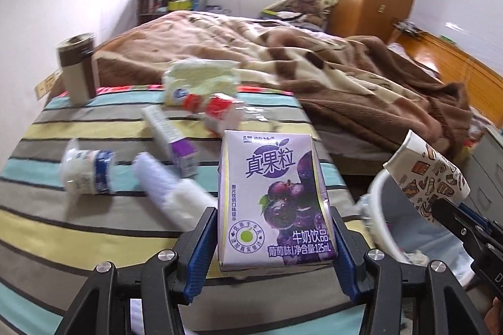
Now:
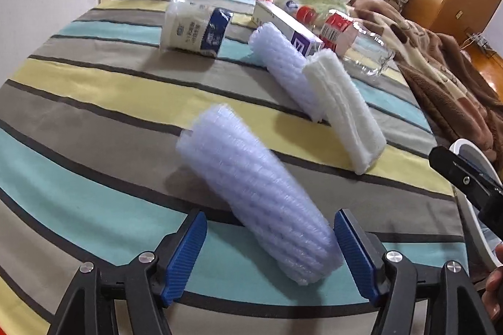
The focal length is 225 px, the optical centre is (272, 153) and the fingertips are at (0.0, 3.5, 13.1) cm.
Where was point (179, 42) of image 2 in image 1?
[80, 191]
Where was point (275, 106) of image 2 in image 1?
[163, 233]
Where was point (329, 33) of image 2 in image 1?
[211, 122]
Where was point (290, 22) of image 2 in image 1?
[167, 132]
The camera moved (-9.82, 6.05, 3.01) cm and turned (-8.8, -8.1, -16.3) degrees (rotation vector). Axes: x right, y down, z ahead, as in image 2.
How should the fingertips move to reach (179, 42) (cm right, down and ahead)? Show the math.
Same point in image 1: (80, 191)
Lens distortion: too large to triangulate
Depth by eye ~ 17.8 cm
Right of the camera ~ -8.7 cm
Down from the camera ~ -10.4 cm
From the fingertips = (right, down, depth) - fingertips = (-8.7, -10.4, 17.8) - (0.0, 3.5, 13.1) = (-8.7, -13.9, 4.7) cm
Between the fingers? no
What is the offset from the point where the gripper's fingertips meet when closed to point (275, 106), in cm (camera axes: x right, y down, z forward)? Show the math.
Same point in image 1: (163, 233)
Lens distortion: too large to triangulate
Depth by eye ~ 19.0 cm
Right of the camera = (x - centre x) * depth / focal length = (275 - 272) * 19.0 / 225 = 0.3 cm
Down from the camera = (y - centre y) * depth / focal length = (106 - 153) * 19.0 / 225 = -4.0 cm
From the fingertips = (right, down, depth) - fingertips = (0.3, -4.0, 19.0) - (0.0, 3.5, 13.1) = (0.3, -7.5, 5.9) cm
Between the fingers? no
